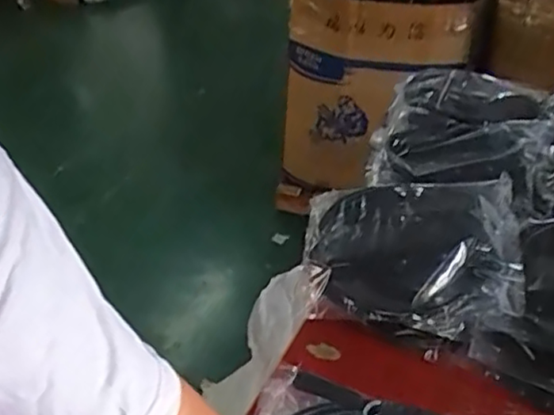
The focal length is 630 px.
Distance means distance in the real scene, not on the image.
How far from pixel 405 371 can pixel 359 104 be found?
1.32 m

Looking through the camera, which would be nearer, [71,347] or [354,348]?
[71,347]

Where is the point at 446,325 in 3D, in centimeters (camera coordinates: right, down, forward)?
(20.8, 14.5, 77.4)

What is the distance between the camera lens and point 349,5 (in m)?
1.91

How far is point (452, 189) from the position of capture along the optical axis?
0.89 m

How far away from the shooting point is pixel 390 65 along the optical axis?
6.207ft

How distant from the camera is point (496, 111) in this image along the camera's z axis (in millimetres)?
1306

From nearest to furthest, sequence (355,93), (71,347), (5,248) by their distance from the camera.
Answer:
(5,248)
(71,347)
(355,93)

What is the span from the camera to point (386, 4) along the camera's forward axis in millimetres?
1914

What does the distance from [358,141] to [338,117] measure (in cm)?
10.3

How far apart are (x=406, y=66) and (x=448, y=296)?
1221 millimetres

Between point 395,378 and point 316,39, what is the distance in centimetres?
143.5

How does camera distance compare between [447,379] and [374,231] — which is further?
[374,231]

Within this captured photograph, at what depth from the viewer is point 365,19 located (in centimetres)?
186.6

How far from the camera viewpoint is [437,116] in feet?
3.79

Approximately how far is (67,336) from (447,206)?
68.6 cm

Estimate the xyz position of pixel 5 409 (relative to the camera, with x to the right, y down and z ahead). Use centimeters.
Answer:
(-12.0, 9.0, 28.1)

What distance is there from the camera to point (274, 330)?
4.032ft

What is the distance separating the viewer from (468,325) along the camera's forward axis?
776 mm

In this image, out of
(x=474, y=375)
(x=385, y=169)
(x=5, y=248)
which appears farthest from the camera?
(x=385, y=169)

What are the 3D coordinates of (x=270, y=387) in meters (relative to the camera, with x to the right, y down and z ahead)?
(-0.007, 0.208, 0.730)

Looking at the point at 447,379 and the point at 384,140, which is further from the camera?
the point at 384,140

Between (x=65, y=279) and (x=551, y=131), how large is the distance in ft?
3.38
